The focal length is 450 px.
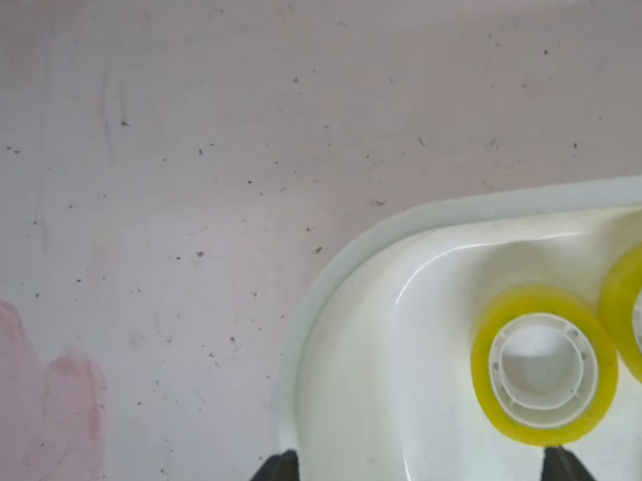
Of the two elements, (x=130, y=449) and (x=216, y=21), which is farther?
(x=130, y=449)

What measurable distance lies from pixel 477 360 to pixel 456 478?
0.056 m

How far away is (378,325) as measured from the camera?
178 mm

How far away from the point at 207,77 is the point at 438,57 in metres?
0.091

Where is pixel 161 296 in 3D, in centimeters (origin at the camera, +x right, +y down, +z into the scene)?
(-6.4, 2.2, 21.0)

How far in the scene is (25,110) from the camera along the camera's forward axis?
0.221 m

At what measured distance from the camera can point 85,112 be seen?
0.694 ft

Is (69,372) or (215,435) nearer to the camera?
(215,435)

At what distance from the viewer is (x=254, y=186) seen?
0.189 m

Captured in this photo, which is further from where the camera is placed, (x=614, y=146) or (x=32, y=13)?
(x=32, y=13)

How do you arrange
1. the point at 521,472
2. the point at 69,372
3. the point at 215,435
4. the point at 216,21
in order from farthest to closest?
the point at 69,372 > the point at 215,435 > the point at 216,21 > the point at 521,472

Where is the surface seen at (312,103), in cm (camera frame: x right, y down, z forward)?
(-0.2, -4.9, 17.6)

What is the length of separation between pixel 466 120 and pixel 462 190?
2.4cm

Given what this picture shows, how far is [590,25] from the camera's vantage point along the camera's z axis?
0.450 feet

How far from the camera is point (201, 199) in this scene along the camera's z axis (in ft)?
0.650

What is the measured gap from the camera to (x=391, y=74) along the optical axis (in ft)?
0.539

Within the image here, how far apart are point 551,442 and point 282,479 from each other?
9.8 cm

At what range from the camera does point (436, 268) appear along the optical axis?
0.167 metres

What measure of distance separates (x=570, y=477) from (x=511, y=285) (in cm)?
8.5

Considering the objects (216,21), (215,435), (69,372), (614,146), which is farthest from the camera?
(69,372)

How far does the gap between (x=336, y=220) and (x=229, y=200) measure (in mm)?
45

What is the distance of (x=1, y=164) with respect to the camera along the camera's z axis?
0.229 metres

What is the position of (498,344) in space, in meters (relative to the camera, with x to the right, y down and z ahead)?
(0.062, 0.034, 0.148)
